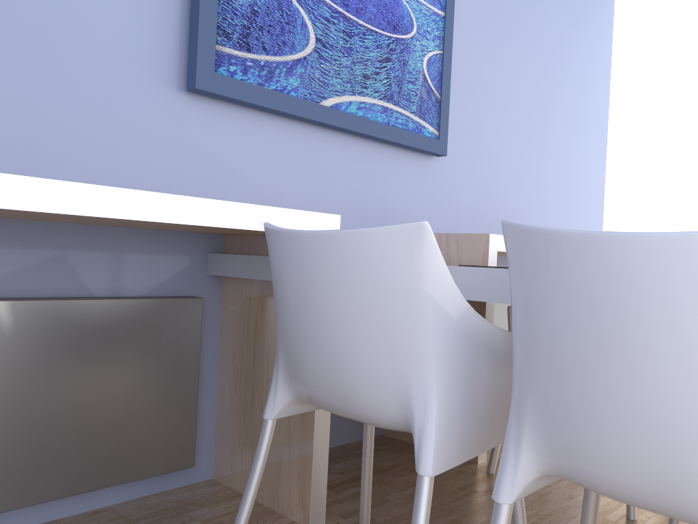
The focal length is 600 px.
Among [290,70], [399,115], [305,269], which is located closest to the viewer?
[305,269]

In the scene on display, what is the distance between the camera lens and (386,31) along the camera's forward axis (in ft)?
7.66

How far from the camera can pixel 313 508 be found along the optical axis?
5.30ft

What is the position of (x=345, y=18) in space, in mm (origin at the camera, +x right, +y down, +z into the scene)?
(-11, -875, 2177)

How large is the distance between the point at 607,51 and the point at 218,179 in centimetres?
320

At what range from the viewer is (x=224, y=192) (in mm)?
1920

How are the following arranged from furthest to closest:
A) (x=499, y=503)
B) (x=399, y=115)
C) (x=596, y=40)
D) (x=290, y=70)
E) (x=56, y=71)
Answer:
(x=596, y=40) → (x=399, y=115) → (x=290, y=70) → (x=56, y=71) → (x=499, y=503)

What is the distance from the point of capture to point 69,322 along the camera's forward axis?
1514 millimetres

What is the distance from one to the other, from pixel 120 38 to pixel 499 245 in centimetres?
144

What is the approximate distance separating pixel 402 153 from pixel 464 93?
557 mm

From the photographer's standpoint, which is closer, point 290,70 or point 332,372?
point 332,372

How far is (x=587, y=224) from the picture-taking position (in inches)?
153

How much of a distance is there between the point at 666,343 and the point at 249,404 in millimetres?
1332

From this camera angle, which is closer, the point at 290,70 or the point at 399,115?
the point at 290,70

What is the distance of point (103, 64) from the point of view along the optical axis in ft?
5.35

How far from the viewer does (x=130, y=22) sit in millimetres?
1678

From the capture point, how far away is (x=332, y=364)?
1127mm

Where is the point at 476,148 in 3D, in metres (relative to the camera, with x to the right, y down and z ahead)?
(0.62, -0.55, 2.94)

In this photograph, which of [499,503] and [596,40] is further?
[596,40]

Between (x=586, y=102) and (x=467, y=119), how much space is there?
136 cm

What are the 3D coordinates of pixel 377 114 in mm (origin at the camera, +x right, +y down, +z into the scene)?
(108, -566, 2317)

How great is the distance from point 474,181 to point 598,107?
1.56 m

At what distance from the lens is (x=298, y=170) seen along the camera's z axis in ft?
7.00
